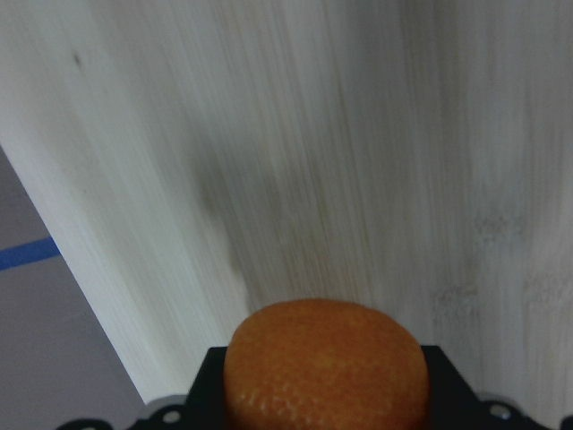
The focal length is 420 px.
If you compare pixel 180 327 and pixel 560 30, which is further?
pixel 180 327

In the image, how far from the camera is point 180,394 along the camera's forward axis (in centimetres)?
20.8

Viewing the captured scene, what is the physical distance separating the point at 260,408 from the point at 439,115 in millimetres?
111

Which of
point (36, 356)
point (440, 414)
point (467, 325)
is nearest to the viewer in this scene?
point (440, 414)

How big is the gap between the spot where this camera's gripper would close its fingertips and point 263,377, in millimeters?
36

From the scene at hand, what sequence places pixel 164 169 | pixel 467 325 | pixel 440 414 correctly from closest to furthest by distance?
pixel 440 414 < pixel 164 169 < pixel 467 325

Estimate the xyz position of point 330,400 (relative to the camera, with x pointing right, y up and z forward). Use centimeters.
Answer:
(1.2, -5.4, 12.1)

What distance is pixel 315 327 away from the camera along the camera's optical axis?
0.146 metres

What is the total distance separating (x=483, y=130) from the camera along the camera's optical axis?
143mm

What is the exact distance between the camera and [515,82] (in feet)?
0.446

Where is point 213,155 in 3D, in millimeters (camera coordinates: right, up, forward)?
(-27, 22, 151)

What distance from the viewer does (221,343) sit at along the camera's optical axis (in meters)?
0.191

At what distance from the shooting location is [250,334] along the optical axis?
0.499ft

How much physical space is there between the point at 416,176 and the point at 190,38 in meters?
0.091

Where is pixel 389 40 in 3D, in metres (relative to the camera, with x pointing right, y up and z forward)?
(0.032, 0.056, 0.132)

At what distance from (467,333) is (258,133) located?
0.413 ft

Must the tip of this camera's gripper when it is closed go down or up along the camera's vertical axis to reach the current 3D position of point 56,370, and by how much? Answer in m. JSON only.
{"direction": "down", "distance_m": 0.021}

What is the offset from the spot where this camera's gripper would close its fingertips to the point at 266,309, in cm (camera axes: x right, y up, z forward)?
(-2.2, 2.0, 0.9)

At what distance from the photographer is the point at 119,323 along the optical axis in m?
0.188

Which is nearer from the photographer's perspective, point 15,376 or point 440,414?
point 440,414

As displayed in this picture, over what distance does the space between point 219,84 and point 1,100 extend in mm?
78

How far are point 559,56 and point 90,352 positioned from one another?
230mm

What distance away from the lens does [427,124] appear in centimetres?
14.3

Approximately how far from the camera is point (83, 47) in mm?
137

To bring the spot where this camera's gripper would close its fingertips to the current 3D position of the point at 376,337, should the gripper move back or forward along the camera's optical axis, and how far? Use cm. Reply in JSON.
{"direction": "back", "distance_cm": 2.5}

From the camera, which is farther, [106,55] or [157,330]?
[157,330]

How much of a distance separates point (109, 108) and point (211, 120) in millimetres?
36
